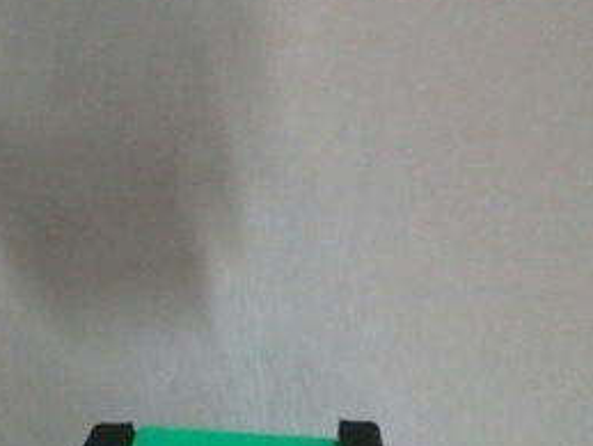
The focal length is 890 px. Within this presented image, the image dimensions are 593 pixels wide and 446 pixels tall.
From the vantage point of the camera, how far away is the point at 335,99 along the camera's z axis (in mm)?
207

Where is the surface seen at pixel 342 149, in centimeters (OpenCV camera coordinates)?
(1.1, -1.8, 21.0)

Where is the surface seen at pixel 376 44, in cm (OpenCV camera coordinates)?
(1.9, -4.2, 20.6)

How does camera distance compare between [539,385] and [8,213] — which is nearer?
[8,213]

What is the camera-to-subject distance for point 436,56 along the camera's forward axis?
210mm

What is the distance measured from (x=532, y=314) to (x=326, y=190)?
6.6cm

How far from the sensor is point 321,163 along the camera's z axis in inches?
8.25

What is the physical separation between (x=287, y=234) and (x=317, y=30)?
0.159ft

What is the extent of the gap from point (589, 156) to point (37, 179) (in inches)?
5.35

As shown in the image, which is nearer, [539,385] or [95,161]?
[95,161]

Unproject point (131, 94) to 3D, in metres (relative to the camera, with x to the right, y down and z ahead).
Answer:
(-0.037, -0.029, 0.199)

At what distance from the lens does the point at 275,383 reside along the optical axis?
0.221 metres

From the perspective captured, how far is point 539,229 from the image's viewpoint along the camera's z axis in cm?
22.7

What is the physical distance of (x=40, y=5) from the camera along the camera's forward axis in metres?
0.192

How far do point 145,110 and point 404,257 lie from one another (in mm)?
73

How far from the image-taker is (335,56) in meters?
0.204

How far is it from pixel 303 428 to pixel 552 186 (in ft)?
0.289

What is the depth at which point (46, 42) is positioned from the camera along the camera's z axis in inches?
7.63

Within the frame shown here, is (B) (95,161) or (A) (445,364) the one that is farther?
(A) (445,364)

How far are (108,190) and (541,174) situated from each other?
0.351ft

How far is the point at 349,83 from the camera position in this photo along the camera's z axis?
0.678ft
